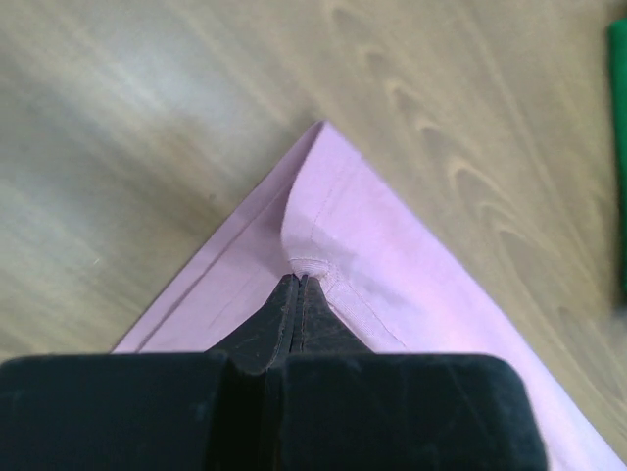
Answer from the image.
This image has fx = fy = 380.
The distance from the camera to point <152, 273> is 0.18 meters.
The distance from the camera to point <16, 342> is 0.17 meters.
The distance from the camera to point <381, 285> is 0.22 meters.
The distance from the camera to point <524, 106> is 0.23 meters.
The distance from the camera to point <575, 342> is 0.31 meters.
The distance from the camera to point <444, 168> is 0.22 meters.
